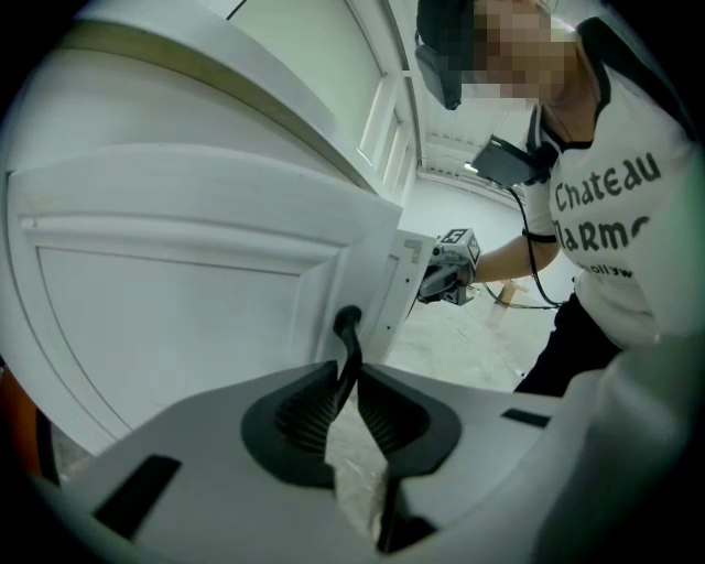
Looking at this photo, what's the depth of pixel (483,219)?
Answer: About 3.19 meters
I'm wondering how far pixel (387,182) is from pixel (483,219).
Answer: About 2.74 meters
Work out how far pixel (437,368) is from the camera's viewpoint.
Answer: About 0.98 meters
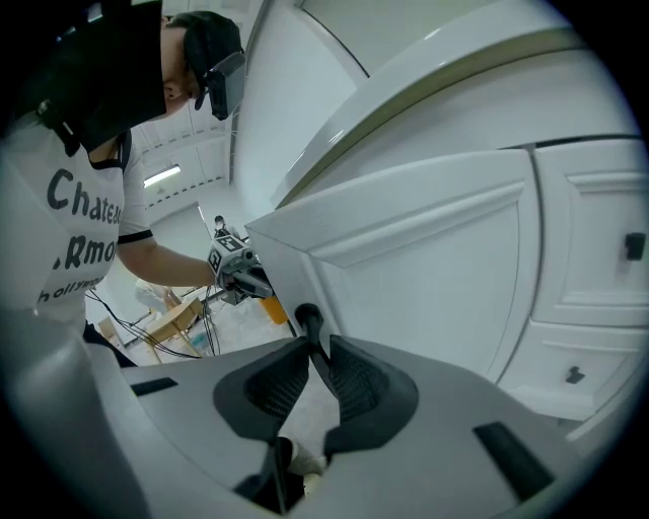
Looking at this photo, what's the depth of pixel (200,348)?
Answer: About 1.31 meters
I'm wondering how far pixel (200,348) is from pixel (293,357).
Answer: About 2.04 meters
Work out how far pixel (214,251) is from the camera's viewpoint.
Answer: About 0.32 meters
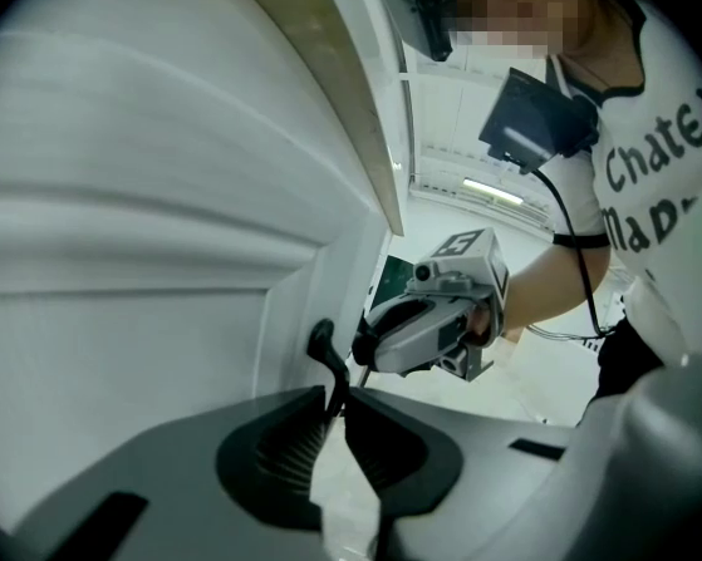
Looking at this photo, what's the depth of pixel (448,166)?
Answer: About 2.83 meters
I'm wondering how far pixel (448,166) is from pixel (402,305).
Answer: About 3.67 meters
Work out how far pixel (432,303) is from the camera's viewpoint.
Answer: About 0.18 meters
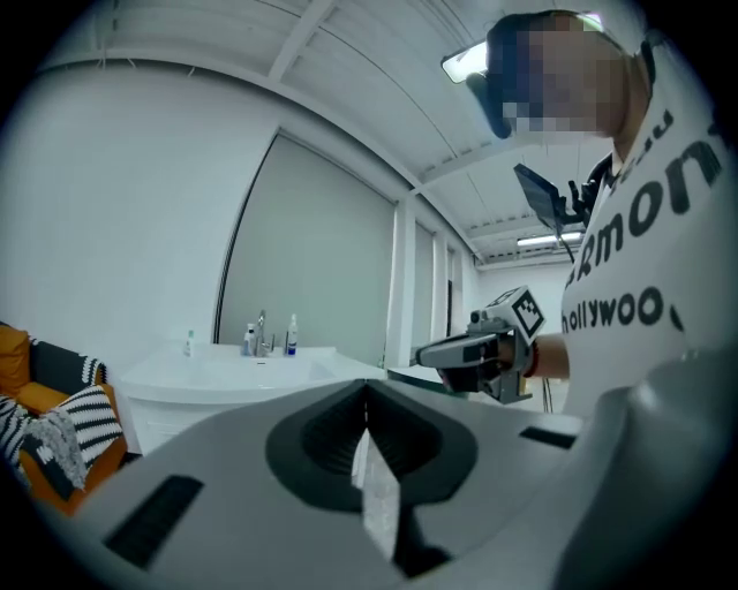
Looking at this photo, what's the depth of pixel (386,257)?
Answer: About 1.84 meters
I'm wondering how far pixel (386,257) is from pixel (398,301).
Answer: About 0.49 meters
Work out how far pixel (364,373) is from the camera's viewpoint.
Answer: About 0.75 meters
